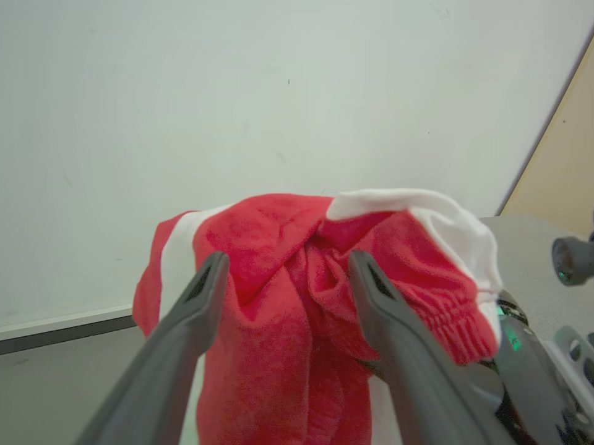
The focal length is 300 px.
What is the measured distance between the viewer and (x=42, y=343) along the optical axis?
58.6 centimetres

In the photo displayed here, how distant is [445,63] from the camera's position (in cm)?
89.3

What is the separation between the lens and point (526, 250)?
2.348ft

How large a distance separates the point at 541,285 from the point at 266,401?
0.676 metres

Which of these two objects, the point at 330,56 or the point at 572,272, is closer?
the point at 572,272

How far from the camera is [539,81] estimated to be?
48.06 inches

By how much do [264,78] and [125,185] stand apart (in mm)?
353

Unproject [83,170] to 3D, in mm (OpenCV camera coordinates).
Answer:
(-377, -92, 510)

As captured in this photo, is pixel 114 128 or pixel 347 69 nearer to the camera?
pixel 114 128

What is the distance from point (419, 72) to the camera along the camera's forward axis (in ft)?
2.806

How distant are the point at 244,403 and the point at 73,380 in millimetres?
687

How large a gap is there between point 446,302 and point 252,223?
7.7 cm

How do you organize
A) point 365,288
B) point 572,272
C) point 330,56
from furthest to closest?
point 330,56 > point 572,272 > point 365,288

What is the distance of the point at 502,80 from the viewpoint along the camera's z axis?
1.078 metres

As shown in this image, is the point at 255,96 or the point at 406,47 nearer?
the point at 255,96

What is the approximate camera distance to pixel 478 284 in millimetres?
103

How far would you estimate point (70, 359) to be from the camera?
1.968 feet

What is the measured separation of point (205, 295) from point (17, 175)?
579mm

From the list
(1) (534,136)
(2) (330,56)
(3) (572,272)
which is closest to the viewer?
(3) (572,272)

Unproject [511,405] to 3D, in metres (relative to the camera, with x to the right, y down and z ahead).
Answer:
(0.085, 0.072, 0.116)

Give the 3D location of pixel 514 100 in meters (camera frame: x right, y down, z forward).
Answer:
(0.837, -0.471, 1.189)

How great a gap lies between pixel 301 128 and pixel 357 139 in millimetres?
196

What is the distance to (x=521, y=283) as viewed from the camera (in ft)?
1.852
